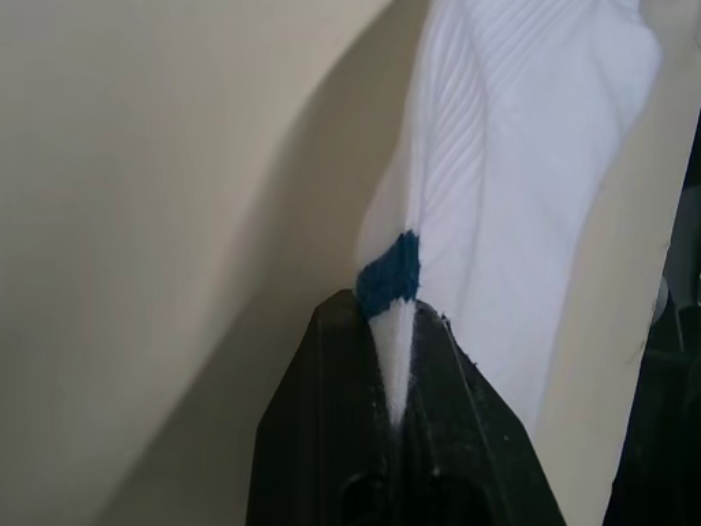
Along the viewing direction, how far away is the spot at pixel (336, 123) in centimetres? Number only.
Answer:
10.5
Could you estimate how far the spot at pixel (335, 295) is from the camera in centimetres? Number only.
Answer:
8.9
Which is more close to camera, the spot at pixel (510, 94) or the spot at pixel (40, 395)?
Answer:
spot at pixel (40, 395)
